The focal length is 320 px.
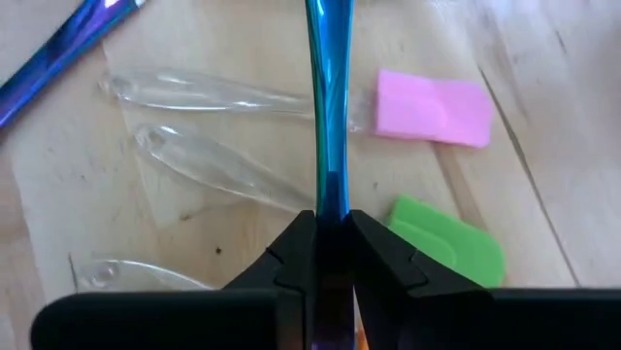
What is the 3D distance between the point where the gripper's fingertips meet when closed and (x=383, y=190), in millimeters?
47

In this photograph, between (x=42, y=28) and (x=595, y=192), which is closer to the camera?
(x=42, y=28)

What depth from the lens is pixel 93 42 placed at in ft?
0.46

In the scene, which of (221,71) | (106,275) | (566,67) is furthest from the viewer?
(566,67)

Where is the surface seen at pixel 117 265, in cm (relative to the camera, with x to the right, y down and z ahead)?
(-7.8, 3.7, 12.7)

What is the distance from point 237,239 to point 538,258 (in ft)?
0.47

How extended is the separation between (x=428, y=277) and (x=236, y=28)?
14.0 cm

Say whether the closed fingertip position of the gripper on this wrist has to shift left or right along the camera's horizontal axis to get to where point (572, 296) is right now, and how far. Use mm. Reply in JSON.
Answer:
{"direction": "right", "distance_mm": 20}

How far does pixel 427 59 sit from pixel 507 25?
0.181ft

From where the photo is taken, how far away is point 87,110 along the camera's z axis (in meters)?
0.14

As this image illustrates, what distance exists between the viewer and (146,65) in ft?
0.47

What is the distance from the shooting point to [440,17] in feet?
0.55

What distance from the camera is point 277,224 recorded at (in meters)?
0.14

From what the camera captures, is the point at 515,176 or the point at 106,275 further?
the point at 515,176

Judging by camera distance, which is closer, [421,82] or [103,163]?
[103,163]

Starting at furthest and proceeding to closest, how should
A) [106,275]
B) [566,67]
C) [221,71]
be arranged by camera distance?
[566,67] > [221,71] > [106,275]

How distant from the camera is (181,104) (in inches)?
5.58

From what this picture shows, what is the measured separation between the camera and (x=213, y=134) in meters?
0.14

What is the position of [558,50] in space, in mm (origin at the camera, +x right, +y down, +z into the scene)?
(140, -69, 175)

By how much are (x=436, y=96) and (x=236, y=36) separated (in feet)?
0.33

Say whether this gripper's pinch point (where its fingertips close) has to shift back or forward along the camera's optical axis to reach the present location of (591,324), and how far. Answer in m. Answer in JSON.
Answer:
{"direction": "back", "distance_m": 0.072}

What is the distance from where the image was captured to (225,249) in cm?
13.4

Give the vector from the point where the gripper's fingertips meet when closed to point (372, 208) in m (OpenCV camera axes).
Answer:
(0.018, -0.003, 0.037)

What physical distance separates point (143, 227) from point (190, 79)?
69 millimetres

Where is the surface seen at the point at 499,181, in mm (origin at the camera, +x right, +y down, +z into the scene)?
(95, 4, 157)

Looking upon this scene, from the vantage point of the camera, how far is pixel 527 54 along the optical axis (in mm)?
172
